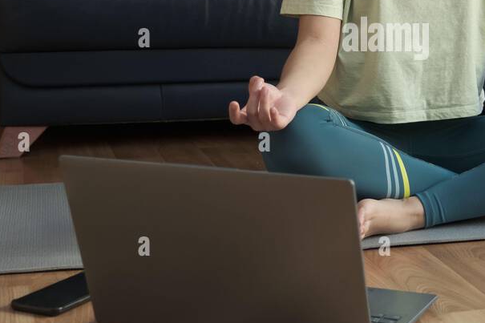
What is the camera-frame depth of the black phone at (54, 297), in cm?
129.1
